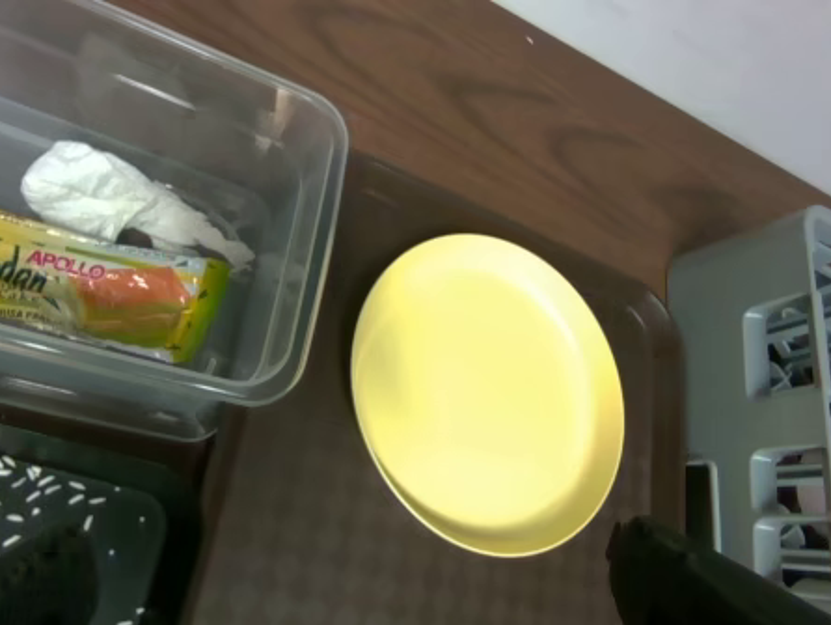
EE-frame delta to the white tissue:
11.7 cm to the left; 1.1 cm up; 19.8 cm forward.
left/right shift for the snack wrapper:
12.7 cm to the left.
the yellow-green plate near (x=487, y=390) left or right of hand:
Right.
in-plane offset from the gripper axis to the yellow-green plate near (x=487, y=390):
8.1 cm to the right; 11.8 cm down.
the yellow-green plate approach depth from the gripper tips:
24.3 cm.
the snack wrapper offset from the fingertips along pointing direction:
18.2 cm.
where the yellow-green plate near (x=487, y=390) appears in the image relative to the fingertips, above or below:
Above.
